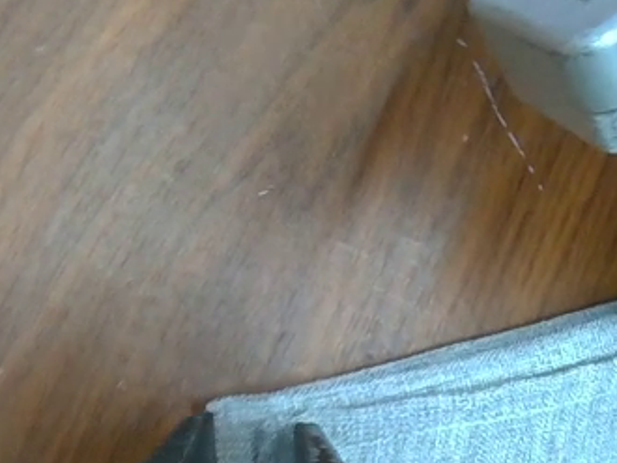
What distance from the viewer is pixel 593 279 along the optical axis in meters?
0.196

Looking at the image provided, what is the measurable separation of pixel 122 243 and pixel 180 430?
49 millimetres

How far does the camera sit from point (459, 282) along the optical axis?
7.27 inches

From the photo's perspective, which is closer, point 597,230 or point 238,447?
point 238,447

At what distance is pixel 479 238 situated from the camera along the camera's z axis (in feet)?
0.616

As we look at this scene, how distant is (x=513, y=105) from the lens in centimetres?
19.6

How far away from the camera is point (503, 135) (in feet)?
0.636

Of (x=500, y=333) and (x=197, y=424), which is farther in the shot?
(x=500, y=333)

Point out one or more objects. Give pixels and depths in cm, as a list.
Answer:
- napkin (580, 443): 18.3 cm

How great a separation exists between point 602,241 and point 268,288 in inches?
3.69

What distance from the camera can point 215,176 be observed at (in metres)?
0.170

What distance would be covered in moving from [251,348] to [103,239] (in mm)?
41

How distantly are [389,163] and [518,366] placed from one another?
0.198ft

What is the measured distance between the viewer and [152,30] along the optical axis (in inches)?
6.72

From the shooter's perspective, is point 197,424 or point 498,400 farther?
point 498,400

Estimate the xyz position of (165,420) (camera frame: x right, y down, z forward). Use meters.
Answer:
(-0.032, 0.042, 0.159)

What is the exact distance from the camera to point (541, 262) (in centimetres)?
19.2

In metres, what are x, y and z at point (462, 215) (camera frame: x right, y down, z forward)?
(0.039, -0.004, 0.187)
